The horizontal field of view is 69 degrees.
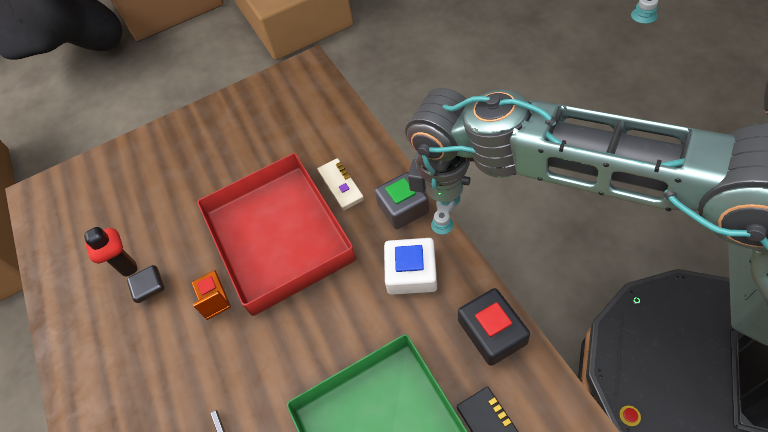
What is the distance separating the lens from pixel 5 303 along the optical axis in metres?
2.032

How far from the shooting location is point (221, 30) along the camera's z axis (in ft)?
9.048

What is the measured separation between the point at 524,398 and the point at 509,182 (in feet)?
4.153

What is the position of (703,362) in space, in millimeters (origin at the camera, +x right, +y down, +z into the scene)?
(789, 362, 1377)

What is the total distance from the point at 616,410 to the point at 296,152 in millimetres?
973

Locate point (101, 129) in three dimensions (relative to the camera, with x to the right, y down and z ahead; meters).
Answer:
(-1.253, -0.384, 2.474)

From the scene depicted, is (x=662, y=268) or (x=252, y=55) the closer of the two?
(x=662, y=268)

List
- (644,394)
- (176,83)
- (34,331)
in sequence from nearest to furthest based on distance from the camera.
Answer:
(34,331), (644,394), (176,83)

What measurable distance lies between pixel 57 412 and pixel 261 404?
0.361 meters

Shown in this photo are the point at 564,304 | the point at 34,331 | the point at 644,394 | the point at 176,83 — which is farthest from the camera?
the point at 176,83

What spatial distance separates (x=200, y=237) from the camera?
112.4cm

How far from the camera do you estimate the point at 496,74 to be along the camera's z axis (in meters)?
2.360

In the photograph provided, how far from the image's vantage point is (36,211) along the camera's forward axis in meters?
1.216

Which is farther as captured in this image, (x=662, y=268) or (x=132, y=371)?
(x=662, y=268)

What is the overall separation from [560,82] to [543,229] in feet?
2.358

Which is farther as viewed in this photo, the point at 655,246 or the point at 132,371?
the point at 655,246

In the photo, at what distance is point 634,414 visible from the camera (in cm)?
132.3

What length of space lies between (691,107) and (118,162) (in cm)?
200.3

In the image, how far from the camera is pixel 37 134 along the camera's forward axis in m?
2.508

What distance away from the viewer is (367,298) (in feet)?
3.297

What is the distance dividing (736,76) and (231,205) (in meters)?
2.061

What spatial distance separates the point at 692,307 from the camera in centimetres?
145.6

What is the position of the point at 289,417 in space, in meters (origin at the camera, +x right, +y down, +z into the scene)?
(-0.154, 0.327, 0.906)
